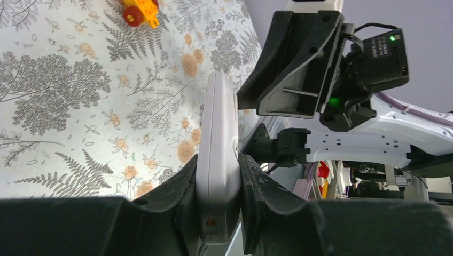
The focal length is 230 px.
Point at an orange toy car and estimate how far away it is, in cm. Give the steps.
Pixel: (140, 12)
Edges: (123, 14), (156, 14)
Size in the image = 156 - 123 = 33 px
Real size: about 4.9 cm
Distance from the camera = focal length * real size / size in the image = 230 * 4.9 / 33 = 34.2 cm
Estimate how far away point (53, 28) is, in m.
0.27
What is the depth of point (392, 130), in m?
0.37
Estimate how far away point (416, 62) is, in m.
0.62
